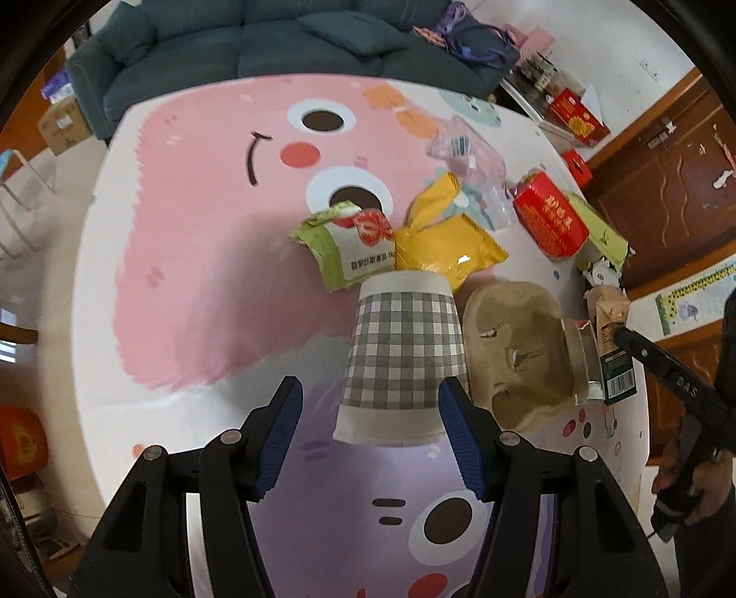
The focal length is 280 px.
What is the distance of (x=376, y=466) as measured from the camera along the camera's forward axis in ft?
0.500

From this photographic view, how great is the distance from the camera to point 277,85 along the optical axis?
223 mm

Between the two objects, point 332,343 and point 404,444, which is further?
point 332,343

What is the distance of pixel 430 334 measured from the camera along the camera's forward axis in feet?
0.428

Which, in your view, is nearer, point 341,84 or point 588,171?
point 341,84

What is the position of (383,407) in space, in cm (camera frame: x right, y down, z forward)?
(0.7, 4.3, 12.1)

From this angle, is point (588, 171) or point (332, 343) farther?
point (588, 171)

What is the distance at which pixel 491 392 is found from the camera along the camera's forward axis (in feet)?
0.455

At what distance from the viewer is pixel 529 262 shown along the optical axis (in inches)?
9.34

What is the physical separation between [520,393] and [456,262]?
0.108 meters

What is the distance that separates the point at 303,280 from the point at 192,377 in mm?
92

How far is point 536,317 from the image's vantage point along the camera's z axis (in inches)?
6.95

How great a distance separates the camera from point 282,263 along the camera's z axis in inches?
6.79

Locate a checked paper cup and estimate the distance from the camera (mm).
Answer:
(400, 359), 127 mm

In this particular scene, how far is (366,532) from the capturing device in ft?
0.450

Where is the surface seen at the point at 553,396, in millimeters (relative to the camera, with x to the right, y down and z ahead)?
(132, 60, 163)

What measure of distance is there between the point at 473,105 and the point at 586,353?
36.9 centimetres

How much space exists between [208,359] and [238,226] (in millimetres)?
90

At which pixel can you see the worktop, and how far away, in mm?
(193, 405), 134 mm
